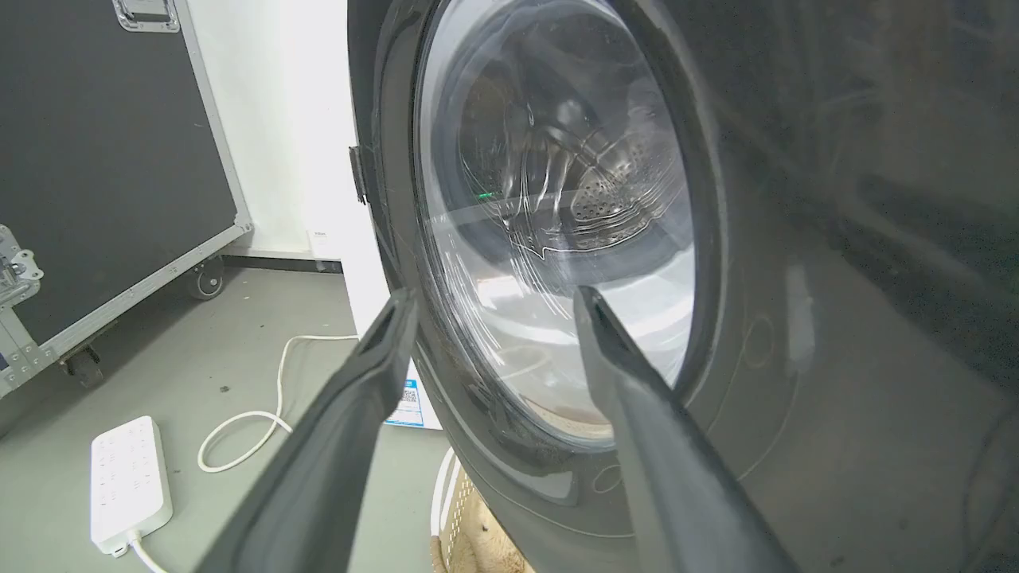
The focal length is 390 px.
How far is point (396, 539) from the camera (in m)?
0.530
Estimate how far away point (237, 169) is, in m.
1.045
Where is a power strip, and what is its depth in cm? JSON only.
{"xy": [132, 508], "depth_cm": 53.7}
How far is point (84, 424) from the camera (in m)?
0.699
